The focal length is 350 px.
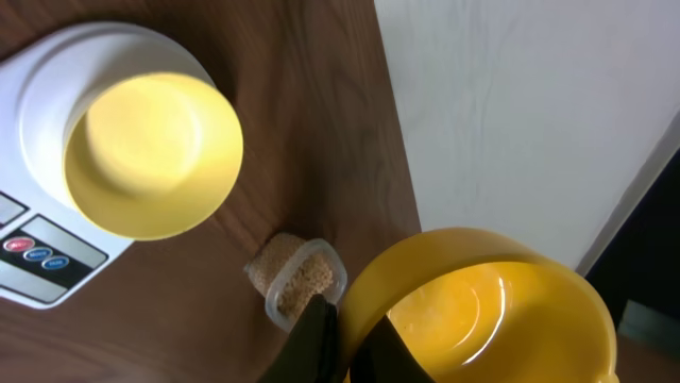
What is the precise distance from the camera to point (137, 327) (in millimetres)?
370

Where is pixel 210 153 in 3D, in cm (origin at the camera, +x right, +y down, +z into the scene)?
(-11.0, -3.2, 28.7)

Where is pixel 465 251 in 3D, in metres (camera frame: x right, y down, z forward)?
(0.028, 0.014, 0.079)

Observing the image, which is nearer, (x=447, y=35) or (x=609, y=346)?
(x=609, y=346)

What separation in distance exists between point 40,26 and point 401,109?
19.34 inches

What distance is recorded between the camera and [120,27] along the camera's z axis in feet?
0.786

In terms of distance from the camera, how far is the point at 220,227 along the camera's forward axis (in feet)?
1.331

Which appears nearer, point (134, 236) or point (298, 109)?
point (134, 236)

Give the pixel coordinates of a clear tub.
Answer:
[298,279]

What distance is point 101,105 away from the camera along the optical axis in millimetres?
226

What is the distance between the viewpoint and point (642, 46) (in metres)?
0.330

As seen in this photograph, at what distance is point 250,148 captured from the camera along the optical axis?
1.291ft

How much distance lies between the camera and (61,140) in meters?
0.222

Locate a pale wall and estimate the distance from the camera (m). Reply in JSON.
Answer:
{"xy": [510, 96], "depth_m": 0.457}

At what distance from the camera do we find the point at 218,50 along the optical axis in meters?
0.319

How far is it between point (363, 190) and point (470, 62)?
28.4 centimetres

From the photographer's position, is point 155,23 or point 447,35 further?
point 447,35

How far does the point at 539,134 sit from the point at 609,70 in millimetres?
128

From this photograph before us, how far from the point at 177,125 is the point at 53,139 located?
78mm
